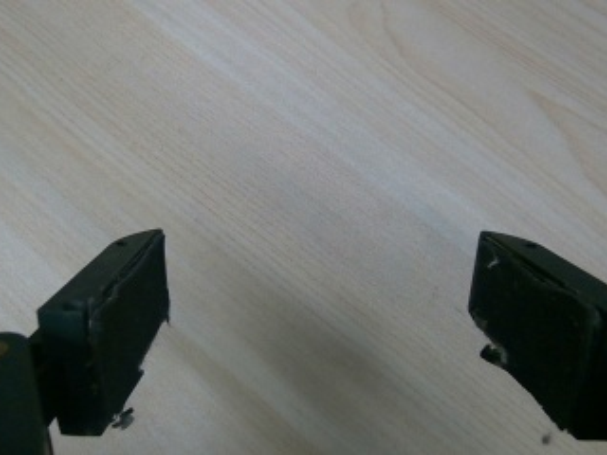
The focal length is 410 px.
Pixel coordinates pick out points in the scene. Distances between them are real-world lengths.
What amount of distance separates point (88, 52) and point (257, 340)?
126 mm

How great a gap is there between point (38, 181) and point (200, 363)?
86mm

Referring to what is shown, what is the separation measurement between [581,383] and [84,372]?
0.079 meters

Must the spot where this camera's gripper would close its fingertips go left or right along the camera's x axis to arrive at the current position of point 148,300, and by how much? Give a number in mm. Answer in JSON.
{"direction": "left", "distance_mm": 35}

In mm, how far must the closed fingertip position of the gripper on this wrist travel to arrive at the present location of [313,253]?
29

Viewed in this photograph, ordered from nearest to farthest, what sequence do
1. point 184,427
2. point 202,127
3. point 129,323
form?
point 129,323 < point 184,427 < point 202,127

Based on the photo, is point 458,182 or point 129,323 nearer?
point 129,323

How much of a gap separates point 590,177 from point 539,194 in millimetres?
22

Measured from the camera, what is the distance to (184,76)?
154 millimetres

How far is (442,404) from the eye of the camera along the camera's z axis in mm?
134

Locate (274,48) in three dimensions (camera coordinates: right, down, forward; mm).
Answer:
(-12, -70, 160)

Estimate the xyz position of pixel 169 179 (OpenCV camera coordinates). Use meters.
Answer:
(-0.048, -0.017, 0.144)

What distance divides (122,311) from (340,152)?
0.101 metres

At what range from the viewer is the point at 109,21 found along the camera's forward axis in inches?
6.19

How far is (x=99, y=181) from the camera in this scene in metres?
0.142

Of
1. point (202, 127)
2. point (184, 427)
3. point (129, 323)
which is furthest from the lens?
point (202, 127)

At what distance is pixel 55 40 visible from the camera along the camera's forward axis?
153mm

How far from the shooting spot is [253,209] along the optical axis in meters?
0.144

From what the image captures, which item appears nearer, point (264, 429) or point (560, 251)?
point (264, 429)

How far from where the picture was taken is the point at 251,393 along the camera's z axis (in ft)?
0.424

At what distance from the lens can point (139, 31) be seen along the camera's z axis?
15.7cm

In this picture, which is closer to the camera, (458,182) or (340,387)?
(340,387)

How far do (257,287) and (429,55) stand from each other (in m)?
0.112

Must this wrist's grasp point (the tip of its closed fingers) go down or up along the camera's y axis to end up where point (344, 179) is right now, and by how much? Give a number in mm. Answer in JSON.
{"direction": "up", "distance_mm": 26}

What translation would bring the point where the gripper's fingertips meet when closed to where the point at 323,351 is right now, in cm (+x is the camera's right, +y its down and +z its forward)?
(0.4, 3.2, 2.2)

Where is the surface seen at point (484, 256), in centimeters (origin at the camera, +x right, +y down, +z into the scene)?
(3.9, 0.6, 9.0)

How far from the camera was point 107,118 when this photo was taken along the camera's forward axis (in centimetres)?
14.7
